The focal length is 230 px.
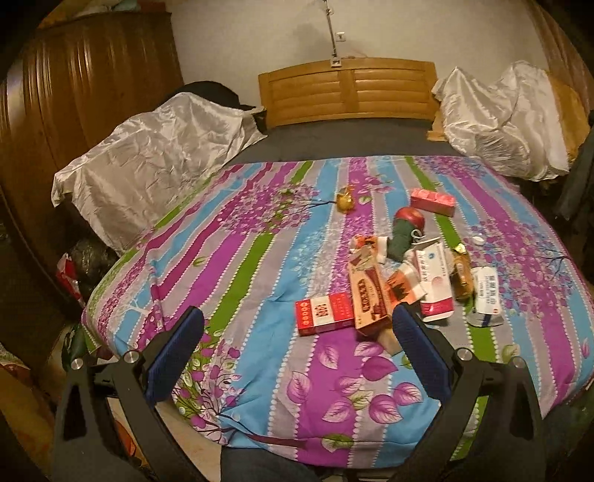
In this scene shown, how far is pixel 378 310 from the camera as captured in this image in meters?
0.29

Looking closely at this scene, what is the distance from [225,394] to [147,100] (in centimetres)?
221.4

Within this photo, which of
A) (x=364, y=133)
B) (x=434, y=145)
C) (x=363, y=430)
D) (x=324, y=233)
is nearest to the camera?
(x=363, y=430)

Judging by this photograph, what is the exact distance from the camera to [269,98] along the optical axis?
168.6 cm

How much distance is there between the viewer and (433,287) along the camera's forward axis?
31.9 centimetres

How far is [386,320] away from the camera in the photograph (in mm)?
280

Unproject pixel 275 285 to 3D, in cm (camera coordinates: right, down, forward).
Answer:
(-4.5, 7.8, 43.9)

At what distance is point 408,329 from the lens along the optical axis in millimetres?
93

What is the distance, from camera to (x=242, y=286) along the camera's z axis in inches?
17.75

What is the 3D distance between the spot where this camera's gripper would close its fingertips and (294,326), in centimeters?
24.9

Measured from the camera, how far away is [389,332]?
0.932 feet

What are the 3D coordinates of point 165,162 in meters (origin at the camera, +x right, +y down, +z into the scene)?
(-0.793, -0.494, 1.125)

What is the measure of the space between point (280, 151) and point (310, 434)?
1.28 meters

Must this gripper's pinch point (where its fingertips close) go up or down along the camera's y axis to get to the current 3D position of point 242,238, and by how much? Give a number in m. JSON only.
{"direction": "up", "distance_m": 0.053}

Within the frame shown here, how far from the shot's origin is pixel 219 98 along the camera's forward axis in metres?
1.60

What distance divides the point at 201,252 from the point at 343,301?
15.80 inches

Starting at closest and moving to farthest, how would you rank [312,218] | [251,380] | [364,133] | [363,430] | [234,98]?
[363,430]
[251,380]
[312,218]
[364,133]
[234,98]

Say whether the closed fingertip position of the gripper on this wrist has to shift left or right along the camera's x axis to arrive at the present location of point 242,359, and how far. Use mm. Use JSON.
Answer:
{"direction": "left", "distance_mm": 86}

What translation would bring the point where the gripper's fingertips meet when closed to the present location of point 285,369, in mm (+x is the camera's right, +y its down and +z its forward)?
(-19, 145, 163)

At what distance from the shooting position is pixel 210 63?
155.9 centimetres

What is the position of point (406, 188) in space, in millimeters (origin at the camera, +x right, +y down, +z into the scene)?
(349, -184, 666)

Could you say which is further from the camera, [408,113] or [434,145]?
[408,113]

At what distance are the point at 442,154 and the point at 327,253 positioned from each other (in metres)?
0.89

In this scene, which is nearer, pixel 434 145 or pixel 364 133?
pixel 434 145

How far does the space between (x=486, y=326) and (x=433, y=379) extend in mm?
338

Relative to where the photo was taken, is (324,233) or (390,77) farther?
(390,77)

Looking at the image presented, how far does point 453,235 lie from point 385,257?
0.694ft
